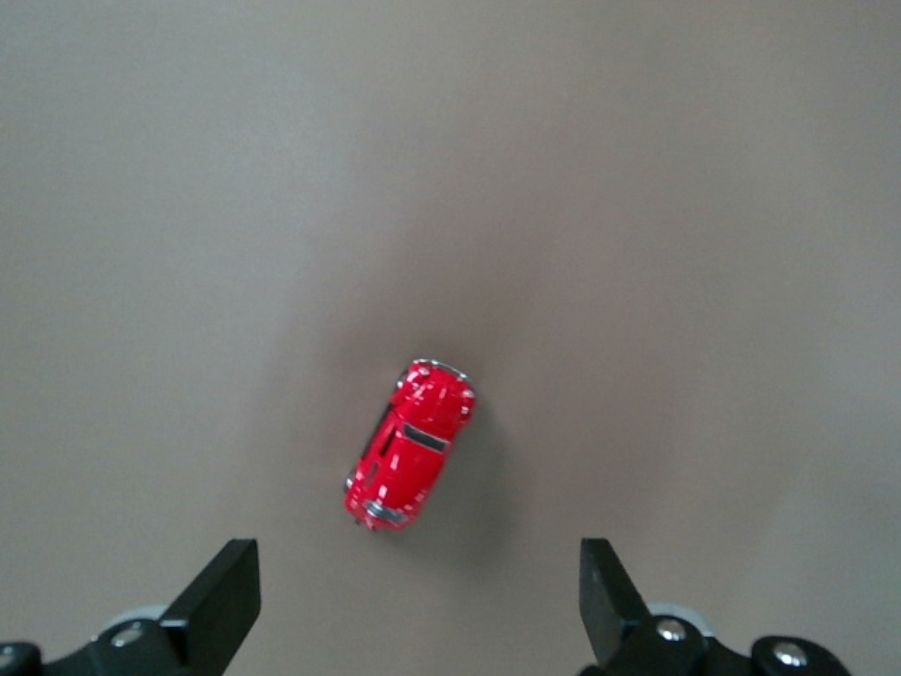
[request] Is the gripper lined up with the toy at (396, 475) to within 2 centimeters? Write 1 for yes and 0 for no.
[reply] 0
[request] Along the tool's pointing axis, how far past the tip is the toy at (396, 475) in cm?
[reply] 13.3 centimeters
